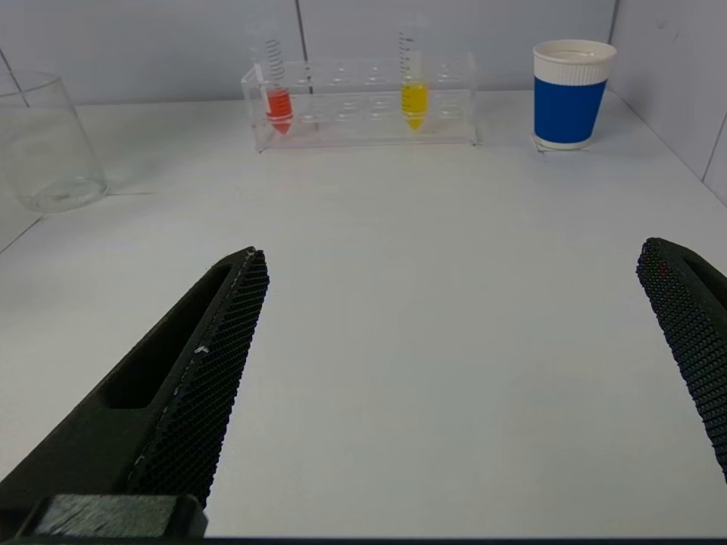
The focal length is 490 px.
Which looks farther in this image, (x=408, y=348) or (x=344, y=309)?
(x=344, y=309)

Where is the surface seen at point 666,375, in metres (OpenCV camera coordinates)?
(0.167, 0.057, 0.254)

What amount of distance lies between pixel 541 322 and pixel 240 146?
0.40 m

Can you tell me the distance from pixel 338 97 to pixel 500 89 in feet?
0.72

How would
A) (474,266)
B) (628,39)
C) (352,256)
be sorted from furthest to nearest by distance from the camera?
(628,39)
(352,256)
(474,266)

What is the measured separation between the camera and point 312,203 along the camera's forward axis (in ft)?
1.46

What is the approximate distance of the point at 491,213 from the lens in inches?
15.90

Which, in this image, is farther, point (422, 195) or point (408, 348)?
point (422, 195)

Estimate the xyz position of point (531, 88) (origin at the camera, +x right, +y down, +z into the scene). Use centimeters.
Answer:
(23.2, -25.2, 65.6)

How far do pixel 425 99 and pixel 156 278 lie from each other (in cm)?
31.1

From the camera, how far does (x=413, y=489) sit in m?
0.22

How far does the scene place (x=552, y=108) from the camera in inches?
18.25

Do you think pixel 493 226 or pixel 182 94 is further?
pixel 182 94

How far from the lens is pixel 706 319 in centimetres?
8.7

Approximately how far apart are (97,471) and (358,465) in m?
0.18

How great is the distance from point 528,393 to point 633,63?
489 millimetres

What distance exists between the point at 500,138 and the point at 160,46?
46.2 cm

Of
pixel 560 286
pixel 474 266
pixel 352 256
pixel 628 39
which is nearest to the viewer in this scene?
pixel 560 286

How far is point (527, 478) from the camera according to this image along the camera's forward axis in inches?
8.60

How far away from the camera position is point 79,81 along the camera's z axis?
2.340 feet

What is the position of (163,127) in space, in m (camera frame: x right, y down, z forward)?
(-0.241, -0.176, 0.628)

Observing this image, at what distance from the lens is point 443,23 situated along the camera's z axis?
621 mm

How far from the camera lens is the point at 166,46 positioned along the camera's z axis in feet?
2.21
